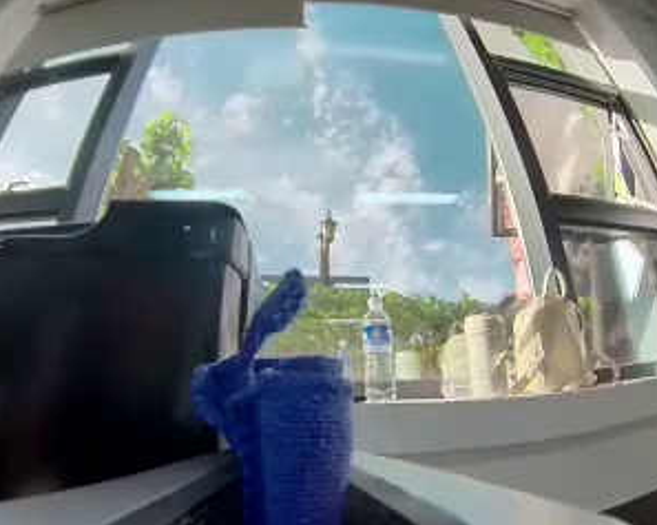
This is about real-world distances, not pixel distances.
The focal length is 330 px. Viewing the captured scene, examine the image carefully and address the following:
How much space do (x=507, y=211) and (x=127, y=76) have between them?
5.748 feet

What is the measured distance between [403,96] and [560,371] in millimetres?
1266

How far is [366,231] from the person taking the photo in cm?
117.8

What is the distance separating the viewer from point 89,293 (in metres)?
0.122

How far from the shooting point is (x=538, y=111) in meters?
1.548

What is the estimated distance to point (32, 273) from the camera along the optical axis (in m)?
0.119

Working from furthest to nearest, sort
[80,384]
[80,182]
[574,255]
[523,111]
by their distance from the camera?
[523,111] → [574,255] → [80,182] → [80,384]

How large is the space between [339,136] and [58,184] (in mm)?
1173

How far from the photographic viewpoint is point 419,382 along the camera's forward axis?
0.933 metres

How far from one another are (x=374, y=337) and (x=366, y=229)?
0.551m

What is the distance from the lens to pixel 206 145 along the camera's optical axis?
123.5 cm

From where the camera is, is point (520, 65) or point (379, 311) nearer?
point (379, 311)

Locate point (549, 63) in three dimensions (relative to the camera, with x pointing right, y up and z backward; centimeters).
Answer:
(133.5, 118.2, -167.5)

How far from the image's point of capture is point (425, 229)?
1210 mm

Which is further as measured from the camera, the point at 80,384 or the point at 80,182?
the point at 80,182

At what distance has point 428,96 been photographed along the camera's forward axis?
147.1cm

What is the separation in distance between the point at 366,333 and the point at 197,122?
1113 mm

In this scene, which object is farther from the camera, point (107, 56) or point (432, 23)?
point (432, 23)

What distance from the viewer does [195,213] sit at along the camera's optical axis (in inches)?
5.65

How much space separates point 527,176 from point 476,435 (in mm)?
1002

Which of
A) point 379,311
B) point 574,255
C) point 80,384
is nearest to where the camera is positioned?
point 80,384

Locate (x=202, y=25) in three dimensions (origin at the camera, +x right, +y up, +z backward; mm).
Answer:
(-571, 1146, -1344)

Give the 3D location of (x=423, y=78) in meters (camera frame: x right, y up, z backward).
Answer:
(0.476, 0.893, -1.515)
